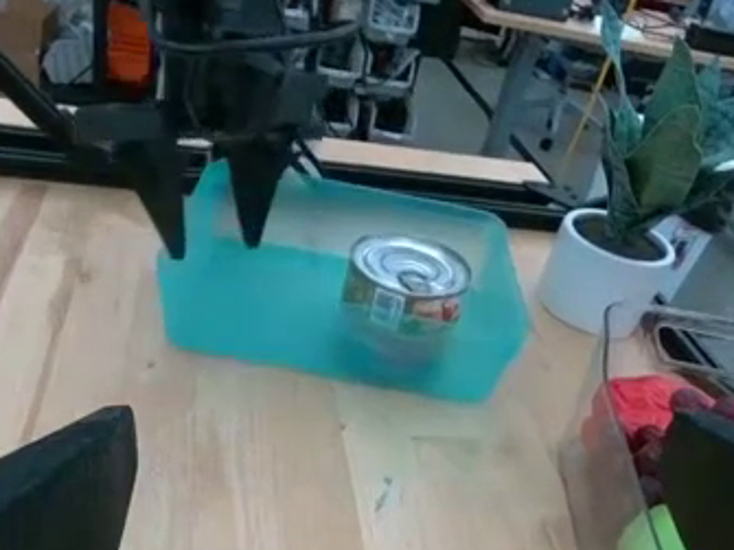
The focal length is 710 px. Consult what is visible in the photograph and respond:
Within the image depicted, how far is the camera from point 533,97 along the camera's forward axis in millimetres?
3768

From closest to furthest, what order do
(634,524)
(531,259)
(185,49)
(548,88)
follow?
(634,524), (185,49), (531,259), (548,88)

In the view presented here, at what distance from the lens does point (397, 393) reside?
490 millimetres

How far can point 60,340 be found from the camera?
46.2cm

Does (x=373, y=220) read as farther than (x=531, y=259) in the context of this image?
No

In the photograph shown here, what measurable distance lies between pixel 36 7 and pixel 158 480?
8.568ft

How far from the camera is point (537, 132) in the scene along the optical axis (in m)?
3.496

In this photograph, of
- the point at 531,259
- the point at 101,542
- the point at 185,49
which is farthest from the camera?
the point at 531,259

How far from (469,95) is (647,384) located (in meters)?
3.324

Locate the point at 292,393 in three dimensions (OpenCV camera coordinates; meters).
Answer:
(-0.050, 0.079, 0.467)

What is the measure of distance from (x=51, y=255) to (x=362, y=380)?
265 millimetres

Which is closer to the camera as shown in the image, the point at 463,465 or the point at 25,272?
the point at 463,465

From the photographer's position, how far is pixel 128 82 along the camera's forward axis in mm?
2435

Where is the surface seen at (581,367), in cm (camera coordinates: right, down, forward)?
(16.7, 7.3, 56.2)

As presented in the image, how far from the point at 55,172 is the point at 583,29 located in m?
1.900

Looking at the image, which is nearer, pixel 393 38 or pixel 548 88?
pixel 393 38

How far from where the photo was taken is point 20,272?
51.4cm

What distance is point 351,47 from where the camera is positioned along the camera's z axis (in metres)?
2.236

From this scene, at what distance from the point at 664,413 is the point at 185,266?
309 millimetres

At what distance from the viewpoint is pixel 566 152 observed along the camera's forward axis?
332.8cm

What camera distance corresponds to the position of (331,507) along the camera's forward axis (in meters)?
0.395

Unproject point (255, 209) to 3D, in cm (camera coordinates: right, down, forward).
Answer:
(-8.0, -4.6, 50.2)

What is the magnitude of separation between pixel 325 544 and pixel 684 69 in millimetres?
397
